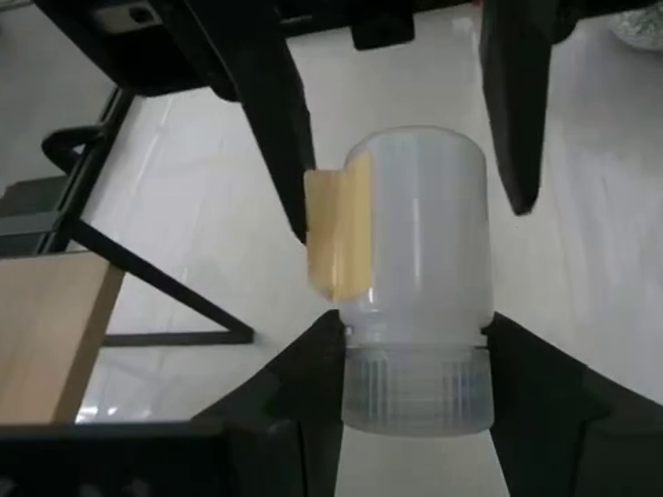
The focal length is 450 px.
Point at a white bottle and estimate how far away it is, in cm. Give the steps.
Location: (412, 262)
Edges: (391, 130), (407, 435)
Apparent size = √((407 − 391)² + (435 − 130)²) = 305 px
Real size ≈ 5.7 cm
Distance from the camera = focal length × real size ÷ apparent size = 450 × 5.7 ÷ 305 = 8.4 cm
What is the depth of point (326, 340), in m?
0.087
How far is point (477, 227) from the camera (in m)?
0.088
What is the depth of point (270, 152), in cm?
10.1
